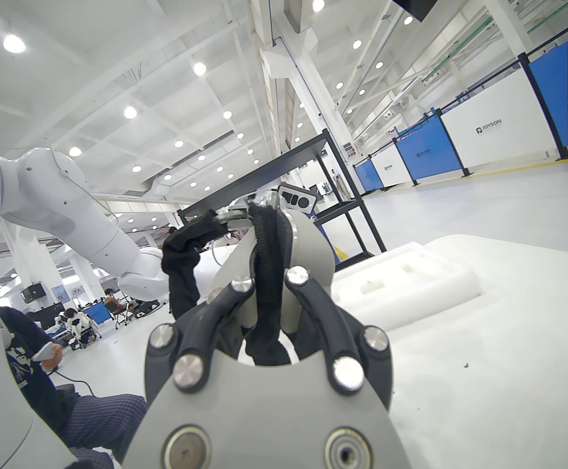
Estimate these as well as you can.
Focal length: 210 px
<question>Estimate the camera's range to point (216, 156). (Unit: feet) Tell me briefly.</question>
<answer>The depth is 22.0 ft.</answer>
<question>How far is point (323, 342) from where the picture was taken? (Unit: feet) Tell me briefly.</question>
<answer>I'd say 0.2 ft.</answer>
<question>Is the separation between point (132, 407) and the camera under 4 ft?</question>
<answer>Yes.</answer>
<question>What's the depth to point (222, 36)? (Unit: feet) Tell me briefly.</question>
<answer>12.7 ft or so.</answer>
